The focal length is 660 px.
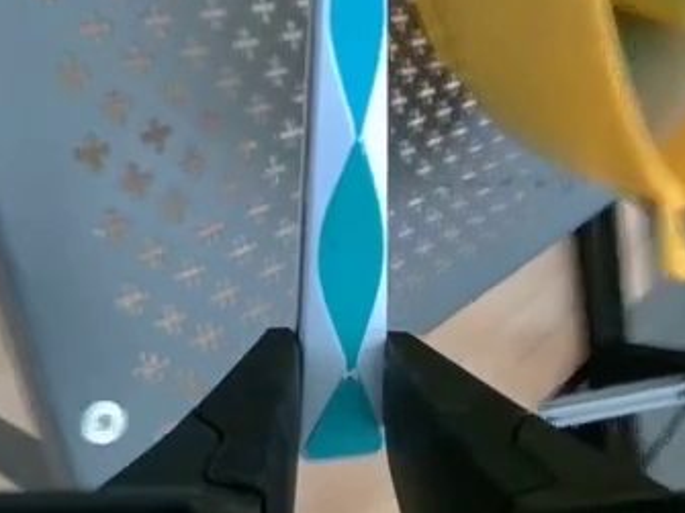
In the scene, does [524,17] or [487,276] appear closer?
[524,17]

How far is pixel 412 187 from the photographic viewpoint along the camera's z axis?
210 millimetres

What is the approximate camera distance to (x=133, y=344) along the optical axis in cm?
13.9

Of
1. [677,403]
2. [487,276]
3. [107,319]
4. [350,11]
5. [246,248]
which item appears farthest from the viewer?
[677,403]

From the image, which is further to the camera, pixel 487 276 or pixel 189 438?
pixel 487 276

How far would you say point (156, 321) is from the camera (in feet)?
0.47

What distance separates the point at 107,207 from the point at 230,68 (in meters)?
0.05

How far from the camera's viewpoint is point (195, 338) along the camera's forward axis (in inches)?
5.94

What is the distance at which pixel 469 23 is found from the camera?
0.17 meters

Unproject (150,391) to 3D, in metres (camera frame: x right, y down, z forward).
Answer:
(-0.043, 0.030, 0.143)

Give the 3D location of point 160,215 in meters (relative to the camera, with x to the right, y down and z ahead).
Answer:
(-0.040, -0.009, 0.143)

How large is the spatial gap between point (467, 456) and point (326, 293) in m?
0.04

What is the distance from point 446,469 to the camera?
7.5 centimetres

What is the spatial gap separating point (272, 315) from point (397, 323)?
0.05 meters

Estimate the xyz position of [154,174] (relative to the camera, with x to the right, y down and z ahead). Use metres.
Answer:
(-0.041, -0.018, 0.141)

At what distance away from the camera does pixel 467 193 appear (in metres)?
0.23

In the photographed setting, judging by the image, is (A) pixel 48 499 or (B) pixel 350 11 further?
(B) pixel 350 11

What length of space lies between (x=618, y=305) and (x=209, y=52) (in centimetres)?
65.3

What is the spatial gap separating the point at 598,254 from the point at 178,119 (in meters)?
0.61

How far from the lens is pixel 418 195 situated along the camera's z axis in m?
0.21

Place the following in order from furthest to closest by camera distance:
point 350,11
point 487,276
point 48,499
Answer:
point 487,276 > point 350,11 > point 48,499

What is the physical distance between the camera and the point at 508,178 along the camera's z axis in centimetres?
25.6

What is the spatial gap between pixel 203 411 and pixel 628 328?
0.73 meters
